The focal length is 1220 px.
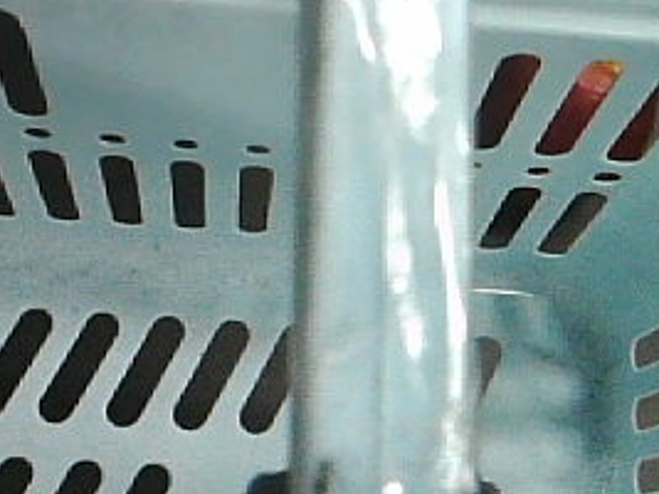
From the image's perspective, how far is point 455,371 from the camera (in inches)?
3.60

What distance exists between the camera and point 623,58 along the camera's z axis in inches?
9.25

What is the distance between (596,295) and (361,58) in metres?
0.248

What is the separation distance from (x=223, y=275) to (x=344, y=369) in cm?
25.3

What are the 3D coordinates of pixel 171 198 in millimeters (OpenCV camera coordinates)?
(-41, -12, 311)

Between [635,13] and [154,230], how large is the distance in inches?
5.96

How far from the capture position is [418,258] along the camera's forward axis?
9.3 cm

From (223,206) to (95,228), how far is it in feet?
0.126

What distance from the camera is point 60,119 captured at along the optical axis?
10.56 inches

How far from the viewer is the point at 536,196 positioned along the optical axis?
0.302m

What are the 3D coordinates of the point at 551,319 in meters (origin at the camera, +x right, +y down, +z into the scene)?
(0.063, 0.021, 0.343)

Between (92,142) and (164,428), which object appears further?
(164,428)

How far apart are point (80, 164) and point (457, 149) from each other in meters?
0.211

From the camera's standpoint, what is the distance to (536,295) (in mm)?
344

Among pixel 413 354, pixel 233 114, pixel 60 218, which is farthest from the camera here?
pixel 60 218

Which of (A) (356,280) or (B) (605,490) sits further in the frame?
(B) (605,490)

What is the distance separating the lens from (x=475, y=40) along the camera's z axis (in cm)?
23.1

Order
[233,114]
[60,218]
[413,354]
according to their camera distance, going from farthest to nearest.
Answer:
[60,218] → [233,114] → [413,354]

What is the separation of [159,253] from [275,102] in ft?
0.306

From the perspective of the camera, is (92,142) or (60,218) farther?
(60,218)

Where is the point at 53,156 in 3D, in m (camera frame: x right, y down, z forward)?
(-0.068, -0.022, 0.299)

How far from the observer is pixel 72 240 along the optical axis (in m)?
0.332

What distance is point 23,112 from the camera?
268mm
